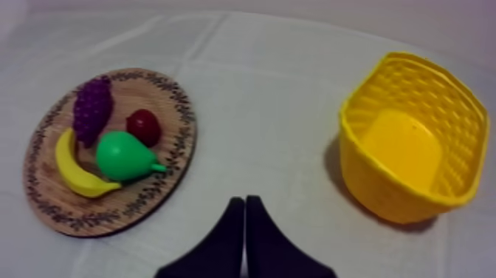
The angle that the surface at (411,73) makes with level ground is 78 degrees.
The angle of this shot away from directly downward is 35 degrees.
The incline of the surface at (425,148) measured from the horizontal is 1 degree.
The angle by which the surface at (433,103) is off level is 78 degrees.
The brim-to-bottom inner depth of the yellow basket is 10 cm.
